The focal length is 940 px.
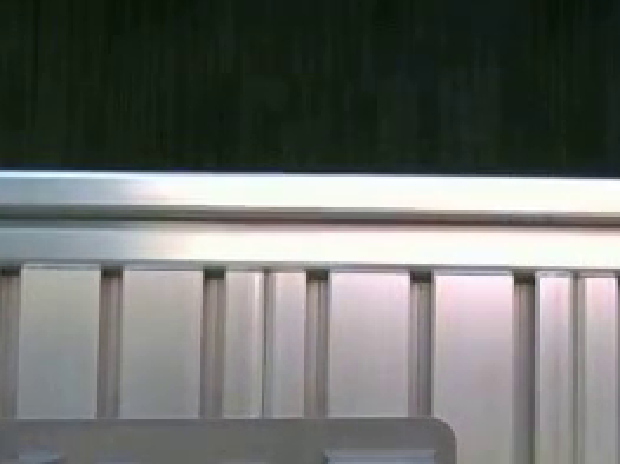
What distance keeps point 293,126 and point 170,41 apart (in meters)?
0.19

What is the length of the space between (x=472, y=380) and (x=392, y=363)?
0.03 m

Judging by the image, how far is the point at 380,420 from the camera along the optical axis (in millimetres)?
345

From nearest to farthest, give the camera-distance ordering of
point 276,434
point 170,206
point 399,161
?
point 276,434
point 170,206
point 399,161

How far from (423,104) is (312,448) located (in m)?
0.91

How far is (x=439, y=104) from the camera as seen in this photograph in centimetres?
121.0

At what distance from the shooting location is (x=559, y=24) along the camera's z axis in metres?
1.22

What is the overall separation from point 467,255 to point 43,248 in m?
0.16

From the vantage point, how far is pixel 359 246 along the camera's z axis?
36.1 centimetres

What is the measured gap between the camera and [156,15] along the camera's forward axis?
1248 millimetres

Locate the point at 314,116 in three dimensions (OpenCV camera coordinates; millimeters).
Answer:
(7, -145, 1215)

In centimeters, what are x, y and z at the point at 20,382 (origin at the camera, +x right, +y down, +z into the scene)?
(-11.1, 5.8, 35.8)

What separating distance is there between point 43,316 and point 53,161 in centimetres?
89.8

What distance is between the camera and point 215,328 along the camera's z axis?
359 mm

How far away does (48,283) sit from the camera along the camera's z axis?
36.4cm

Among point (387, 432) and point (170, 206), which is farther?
point (170, 206)

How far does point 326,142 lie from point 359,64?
0.11 meters

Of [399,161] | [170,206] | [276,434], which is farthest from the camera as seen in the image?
[399,161]

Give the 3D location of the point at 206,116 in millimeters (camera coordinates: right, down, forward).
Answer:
(-131, -145, 1222)

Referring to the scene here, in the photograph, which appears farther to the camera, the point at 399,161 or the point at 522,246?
the point at 399,161

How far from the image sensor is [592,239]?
358 mm

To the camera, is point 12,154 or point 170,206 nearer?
point 170,206

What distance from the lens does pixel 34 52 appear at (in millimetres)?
1248
